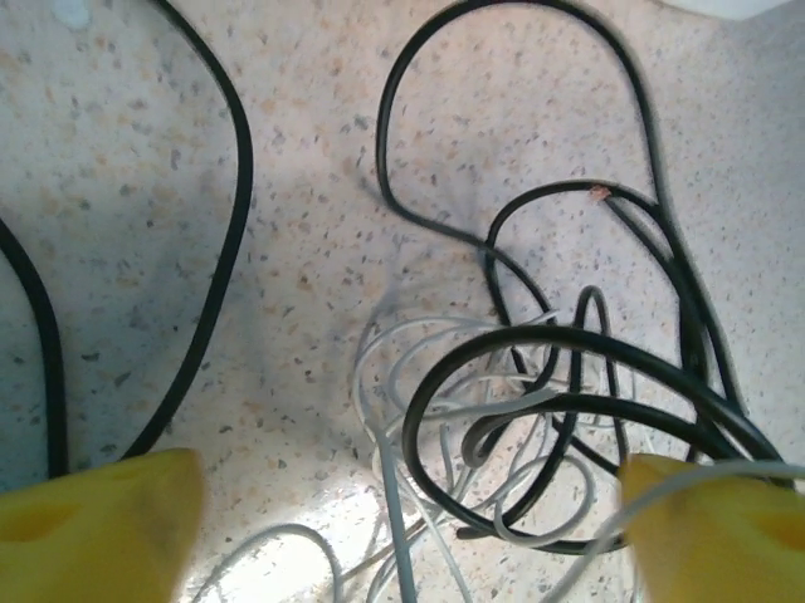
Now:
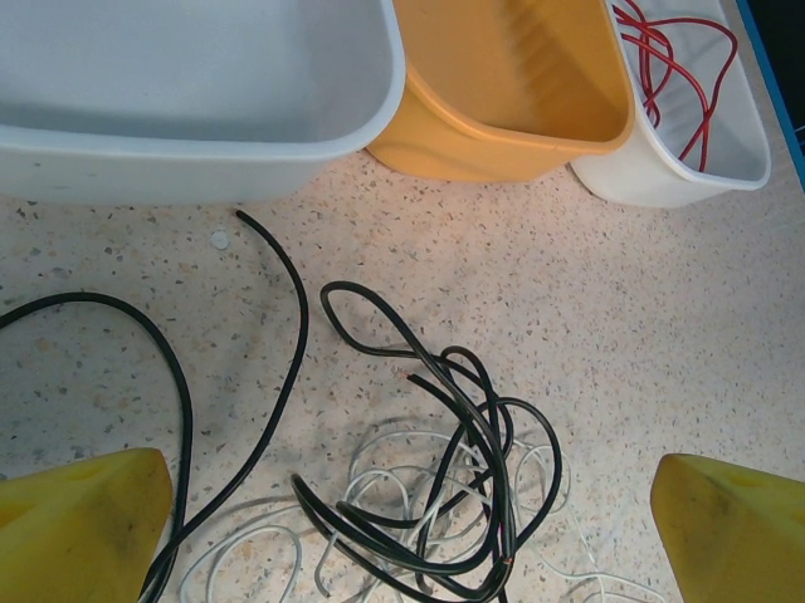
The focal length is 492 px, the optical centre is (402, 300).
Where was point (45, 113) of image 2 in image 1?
out of view
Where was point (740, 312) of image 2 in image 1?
[794, 162]
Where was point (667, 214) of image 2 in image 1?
[726, 31]
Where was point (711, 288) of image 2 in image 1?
[768, 132]
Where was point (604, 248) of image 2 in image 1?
[658, 72]
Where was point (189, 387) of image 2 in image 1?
[47, 281]
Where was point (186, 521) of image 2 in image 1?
hidden
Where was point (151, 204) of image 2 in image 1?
out of view
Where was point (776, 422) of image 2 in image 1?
out of view
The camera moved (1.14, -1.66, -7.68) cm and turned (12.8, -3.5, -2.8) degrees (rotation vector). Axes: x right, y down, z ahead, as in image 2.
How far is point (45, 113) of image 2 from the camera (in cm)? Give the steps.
Match in image 1: out of view, so can't triangulate
Depth: about 17.5 cm
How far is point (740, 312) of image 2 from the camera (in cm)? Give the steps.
Match in image 1: (794, 162)
Lens distortion: small
Without the rotation = (794, 162) rotated by (-12.8, 3.5, 2.8) degrees = (835, 291)
Shift in x = 835 - 740 = 95 px
Pixels from centre = 835 - 402 = 433 px
Depth = (focal length * move right - pixels from centre * move ahead) / shift = (492 * 1.14 - 433 * (-7.68)) / 95 = (560.88 - (-3325.44)) / 95 = 3886.32 / 95 = 40.9 cm
